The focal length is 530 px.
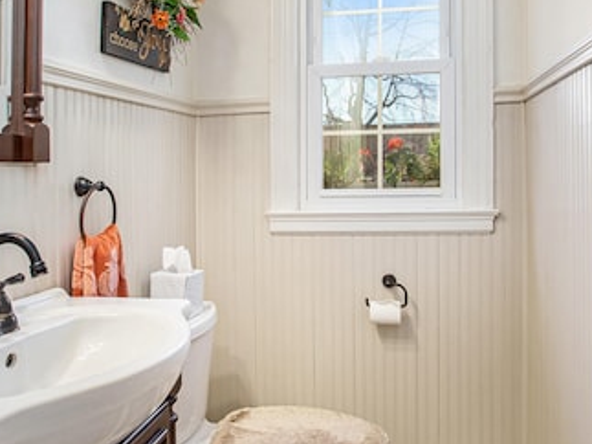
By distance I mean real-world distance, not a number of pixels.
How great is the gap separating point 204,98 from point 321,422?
4.26ft

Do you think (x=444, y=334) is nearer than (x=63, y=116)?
No

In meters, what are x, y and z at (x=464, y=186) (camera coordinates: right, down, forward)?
(0.64, -0.14, 2.01)

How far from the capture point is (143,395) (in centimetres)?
88

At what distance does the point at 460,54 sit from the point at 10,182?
161 cm

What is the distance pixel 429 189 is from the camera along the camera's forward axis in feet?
6.80

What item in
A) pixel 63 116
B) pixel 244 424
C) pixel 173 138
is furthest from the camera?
pixel 173 138

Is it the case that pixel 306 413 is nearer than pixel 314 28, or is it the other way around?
pixel 306 413

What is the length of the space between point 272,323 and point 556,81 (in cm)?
136

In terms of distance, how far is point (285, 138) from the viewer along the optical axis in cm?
209

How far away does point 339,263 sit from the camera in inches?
82.4

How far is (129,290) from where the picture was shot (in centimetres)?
170

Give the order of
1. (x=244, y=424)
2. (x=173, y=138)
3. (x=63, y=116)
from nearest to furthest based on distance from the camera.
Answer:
(x=63, y=116)
(x=244, y=424)
(x=173, y=138)

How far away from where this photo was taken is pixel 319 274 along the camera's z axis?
2115 millimetres

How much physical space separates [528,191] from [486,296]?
1.37 ft

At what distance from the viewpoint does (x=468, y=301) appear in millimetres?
2016

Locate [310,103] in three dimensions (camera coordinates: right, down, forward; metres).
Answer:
(0.06, -0.49, 2.12)

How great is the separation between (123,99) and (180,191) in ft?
1.66

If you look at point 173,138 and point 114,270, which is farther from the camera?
point 173,138

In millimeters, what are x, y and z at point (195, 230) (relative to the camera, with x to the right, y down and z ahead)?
(-419, 25, 2196)

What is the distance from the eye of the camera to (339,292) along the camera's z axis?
210cm

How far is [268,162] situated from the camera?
2118 mm

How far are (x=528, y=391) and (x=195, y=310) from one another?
1.24 m
